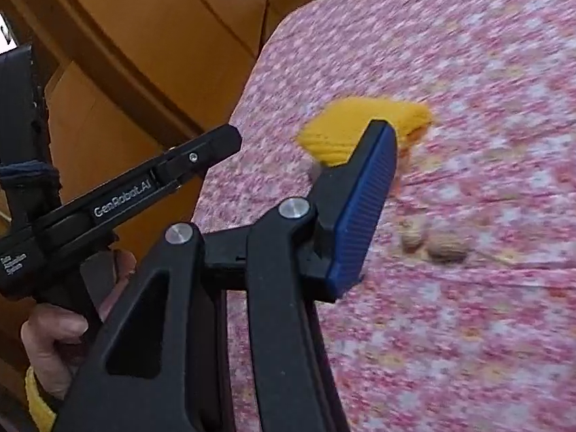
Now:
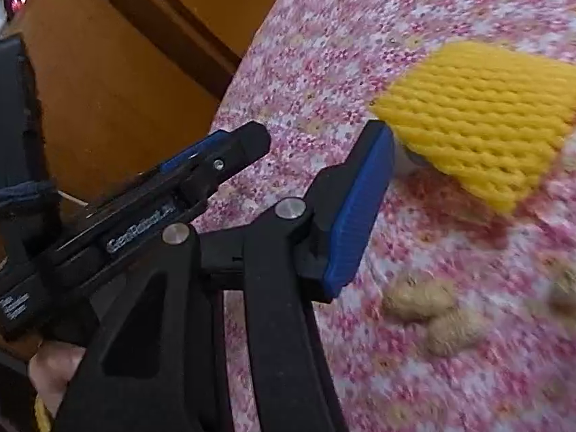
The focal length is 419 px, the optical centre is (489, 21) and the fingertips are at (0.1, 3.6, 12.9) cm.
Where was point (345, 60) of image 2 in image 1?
[292, 123]
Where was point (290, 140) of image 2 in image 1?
[257, 180]
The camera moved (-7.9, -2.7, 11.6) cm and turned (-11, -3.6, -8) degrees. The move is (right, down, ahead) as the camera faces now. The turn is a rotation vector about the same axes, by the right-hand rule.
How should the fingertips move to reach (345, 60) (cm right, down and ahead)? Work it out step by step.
In image 1: (292, 123)
Lens distortion: too large to triangulate
Estimated depth ≈ 28.0 cm
Right of the camera ≈ -10.1 cm
Down from the camera ≈ 2.8 cm
Offset = (right, down, depth) - fingertips = (-10.1, 2.8, 28.0) - (0.1, 3.6, 12.9) = (-10.2, -0.8, 15.1) cm
Between the fingers? no
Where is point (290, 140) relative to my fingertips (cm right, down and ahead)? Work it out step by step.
In image 1: (257, 180)
Lens distortion: too large to triangulate
Estimated depth ≈ 24.9 cm
Right of the camera ≈ -13.3 cm
Down from the camera ≈ 7.9 cm
Offset = (right, down, depth) - fingertips = (-13.3, 7.9, 24.9) - (0.1, 3.6, 12.9) = (-13.4, 4.3, 12.0) cm
Between the fingers? no
